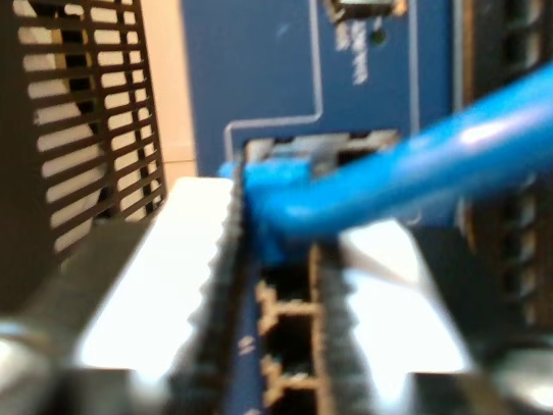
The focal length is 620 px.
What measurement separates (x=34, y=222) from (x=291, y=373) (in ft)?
0.843

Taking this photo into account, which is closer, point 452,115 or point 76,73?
point 452,115

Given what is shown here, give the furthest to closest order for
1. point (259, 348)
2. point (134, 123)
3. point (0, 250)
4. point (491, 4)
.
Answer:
point (134, 123)
point (0, 250)
point (259, 348)
point (491, 4)

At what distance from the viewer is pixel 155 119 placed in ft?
1.684

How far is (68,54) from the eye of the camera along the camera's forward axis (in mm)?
375

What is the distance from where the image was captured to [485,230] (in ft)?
0.308

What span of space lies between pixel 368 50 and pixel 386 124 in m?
0.012

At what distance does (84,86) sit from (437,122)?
33.3 cm

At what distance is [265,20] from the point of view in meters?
0.102

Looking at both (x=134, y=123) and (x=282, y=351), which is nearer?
(x=282, y=351)

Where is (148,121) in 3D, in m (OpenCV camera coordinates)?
(-0.102, -0.069, 0.501)

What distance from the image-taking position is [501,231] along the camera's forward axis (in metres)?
0.094

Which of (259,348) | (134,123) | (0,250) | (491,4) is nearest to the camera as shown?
(491,4)

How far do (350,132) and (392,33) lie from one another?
1.7 centimetres

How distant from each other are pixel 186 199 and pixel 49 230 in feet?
0.903

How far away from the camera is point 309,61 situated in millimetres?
102

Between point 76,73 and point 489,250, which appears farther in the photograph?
point 76,73

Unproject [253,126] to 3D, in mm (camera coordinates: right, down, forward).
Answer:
(-4, -14, 107)

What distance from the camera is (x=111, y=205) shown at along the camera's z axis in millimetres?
424

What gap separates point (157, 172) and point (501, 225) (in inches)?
17.46

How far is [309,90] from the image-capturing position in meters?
0.104

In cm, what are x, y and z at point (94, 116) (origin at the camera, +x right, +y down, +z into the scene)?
(-11.7, -5.8, 40.4)

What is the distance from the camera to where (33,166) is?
0.336 meters
